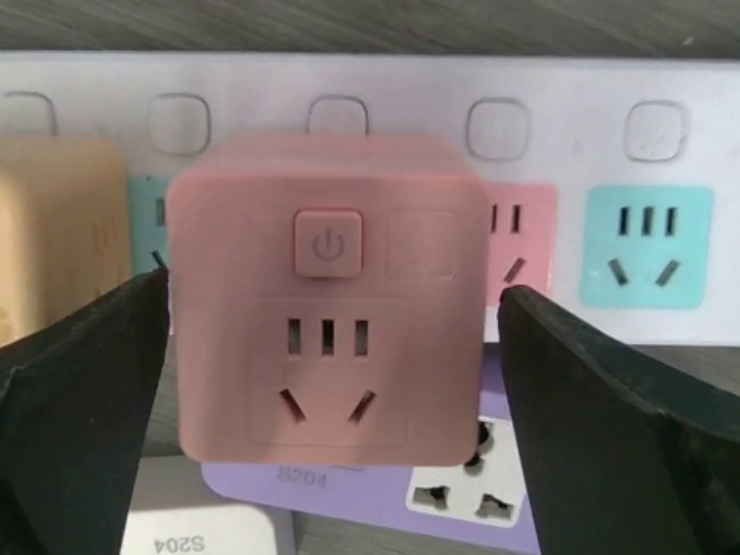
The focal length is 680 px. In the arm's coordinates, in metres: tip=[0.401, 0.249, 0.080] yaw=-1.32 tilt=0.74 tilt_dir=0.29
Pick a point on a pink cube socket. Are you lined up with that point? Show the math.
Pink cube socket: at (329, 224)
Going straight down, the gripper lands at: (330, 294)
Gap right in the image ≈ 0.001 m
Gap up in the image ≈ 0.019 m
Image right, in the arm's axes = (cos(yaw), sin(yaw)) = (cos(-1.32), sin(-1.32)) = (0.248, -0.969)
Image up, in the arm's axes = (-sin(yaw), cos(yaw)) = (0.969, 0.248)
Move = gap right · image right + gap up · image up = 0.001 · (0.248, -0.969) + 0.019 · (0.969, 0.248) = (0.019, 0.004) m
Target = tip + move = (0.401, 0.249) + (0.019, 0.004) = (0.420, 0.253) m
Length of the move = √(0.019² + 0.004²) = 0.019 m
Lined up (within 0.02 m)? 0.019 < 0.02, so yes
